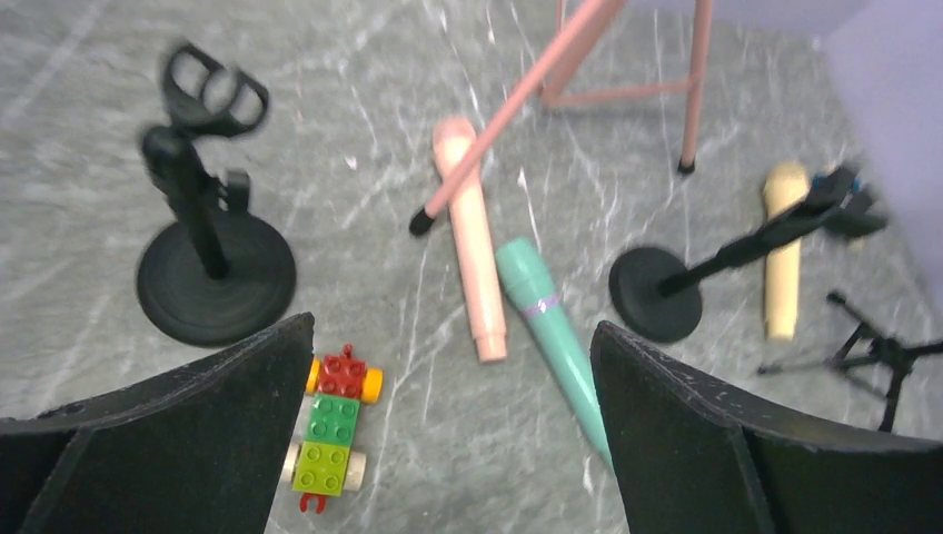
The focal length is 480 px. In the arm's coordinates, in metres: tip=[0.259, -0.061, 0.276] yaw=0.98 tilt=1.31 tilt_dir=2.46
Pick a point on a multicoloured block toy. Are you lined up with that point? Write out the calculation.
Multicoloured block toy: at (325, 467)
Spot straight below the gripper: (359, 416)
Offset right in the image ~ -0.024 m
Offset up in the image ~ -0.040 m
Image right, in the arm's axes = (cos(yaw), sin(yaw)) = (cos(0.98), sin(0.98)) = (0.557, 0.830)
Image up, in the arm's axes = (-sin(yaw), cos(yaw)) = (-0.830, 0.557)
Move = offset right * image right + offset up * image up = -0.024 * (0.557, 0.830) + (-0.040) * (-0.830, 0.557) = (0.020, -0.042) m
New position = tip + move = (0.259, -0.061) + (0.020, -0.042) = (0.279, -0.103) m
Distance to move = sqrt(0.020**2 + (-0.042)**2) = 0.047 m
Lined up (within 0.02 m)? 0.047 >= 0.02, so no
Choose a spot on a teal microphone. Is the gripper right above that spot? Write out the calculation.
Teal microphone: at (525, 277)
Spot straight below the gripper: (359, 416)
Offset right in the image ~ 0.131 m
Offset up in the image ~ 0.121 m
Image right, in the arm's axes = (cos(yaw), sin(yaw)) = (cos(0.98), sin(0.98)) = (0.557, 0.830)
Image up, in the arm's axes = (-sin(yaw), cos(yaw)) = (-0.830, 0.557)
Move = offset right * image right + offset up * image up = 0.131 * (0.557, 0.830) + 0.121 * (-0.830, 0.557) = (-0.027, 0.176) m
New position = tip + move = (0.259, -0.061) + (-0.027, 0.176) = (0.232, 0.115) m
Distance to move = sqrt((-0.027)**2 + 0.176**2) = 0.178 m
Lined up (within 0.02 m)? 0.178 >= 0.02, so no
